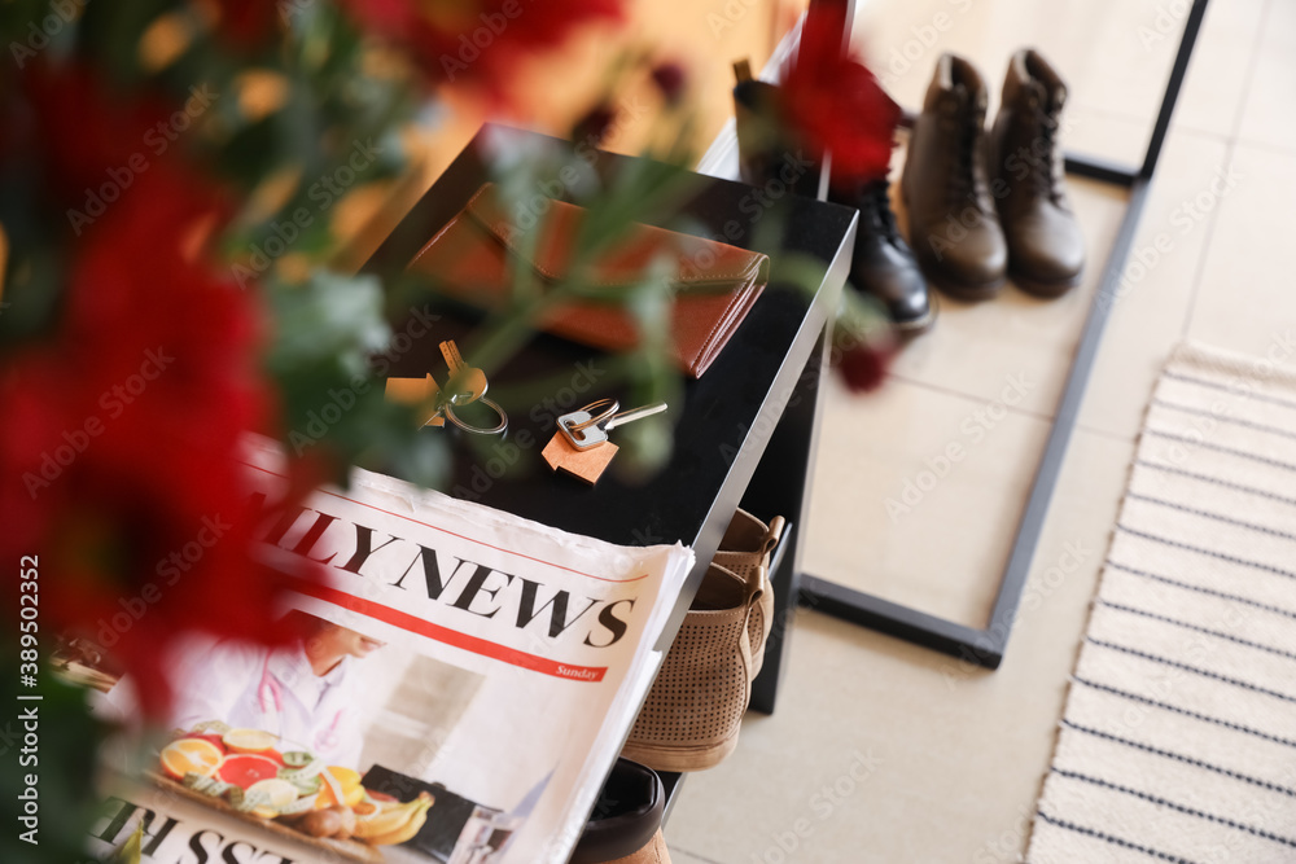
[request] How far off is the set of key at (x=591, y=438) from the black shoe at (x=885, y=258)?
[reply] 78.3 cm
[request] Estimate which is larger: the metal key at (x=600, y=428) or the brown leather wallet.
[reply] The brown leather wallet
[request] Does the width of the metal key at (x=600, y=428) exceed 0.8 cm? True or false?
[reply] True
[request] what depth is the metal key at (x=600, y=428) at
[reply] 88.5 cm
